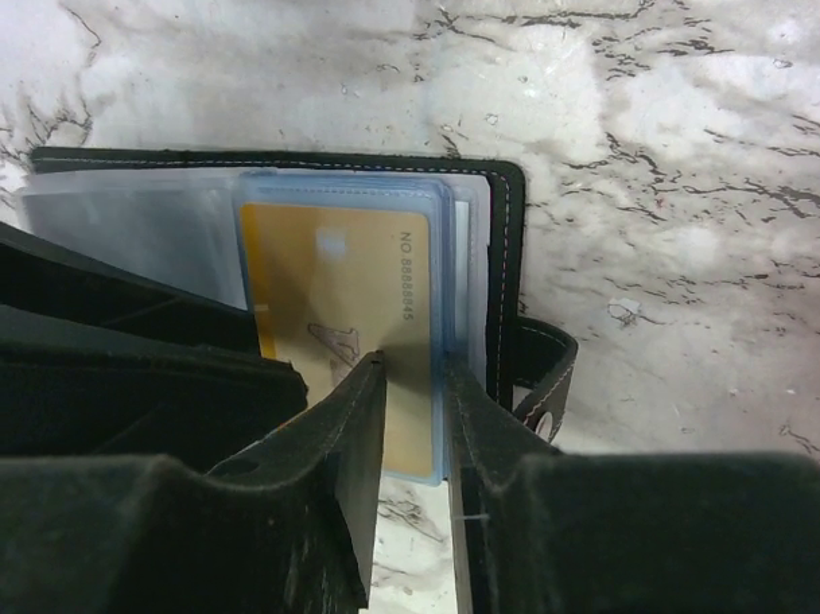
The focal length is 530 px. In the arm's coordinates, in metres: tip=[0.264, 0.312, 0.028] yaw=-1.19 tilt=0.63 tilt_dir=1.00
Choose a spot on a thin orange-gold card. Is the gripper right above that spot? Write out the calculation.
Thin orange-gold card: at (333, 299)
Spot straight below the gripper: (414, 366)
Error right in the image ≈ -0.023 m
Error up in the image ≈ 0.018 m
Image right, in the arm's axes = (cos(yaw), sin(yaw)) = (cos(-1.19), sin(-1.19)) = (0.372, -0.928)
Image up, in the arm's axes = (-sin(yaw), cos(yaw)) = (0.928, 0.372)
Move = error right × image right + error up × image up = -0.023 × (0.372, -0.928) + 0.018 × (0.928, 0.372) = (0.008, 0.028) m
New position = tip + move = (0.264, 0.312) + (0.008, 0.028) = (0.272, 0.340) m
Length of the move = √(0.008² + 0.028²) = 0.029 m
Lined up (within 0.02 m)? 0.029 ≥ 0.02, so no
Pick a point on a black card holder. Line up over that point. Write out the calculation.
Black card holder: at (531, 353)
Spot straight below the gripper: (414, 366)
Error right in the image ≈ 0.031 m
Error up in the image ≈ 0.005 m
Image right, in the arm's axes = (cos(yaw), sin(yaw)) = (cos(-1.19), sin(-1.19)) = (0.372, -0.928)
Image up, in the arm's axes = (-sin(yaw), cos(yaw)) = (0.928, 0.372)
Move = error right × image right + error up × image up = 0.031 × (0.372, -0.928) + 0.005 × (0.928, 0.372) = (0.016, -0.027) m
New position = tip + move = (0.264, 0.312) + (0.016, -0.027) = (0.280, 0.285) m
Length of the move = √(0.016² + (-0.027)²) = 0.031 m
Lined up before moving (within 0.02 m)? 0.031 ≥ 0.02, so no
